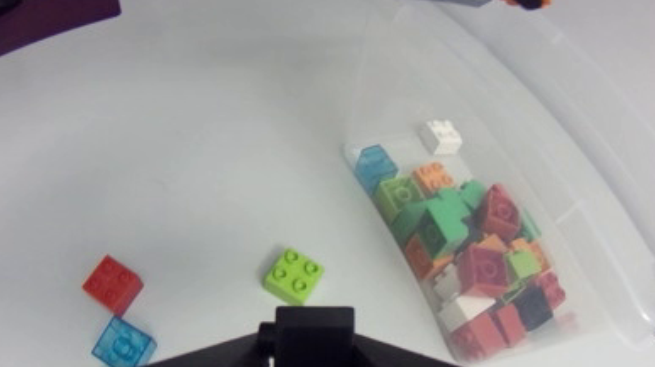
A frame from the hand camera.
**Question:** I want the one farther from the camera, the translucent blue brick at [124, 349] or the lime green brick at [293, 276].
Options: the translucent blue brick | the lime green brick
**Answer:** the lime green brick

**Question:** Confirm or deny: the lime green brick at [293, 276] is wider than 2 cm.
Options: No | Yes
**Answer:** Yes

**Question:** Not the pixel distance, the real one: how far is the translucent blue brick at [124, 349] from the lime green brick at [293, 276]?
Options: 12.6 cm | 2.6 cm | 5.8 cm
**Answer:** 12.6 cm

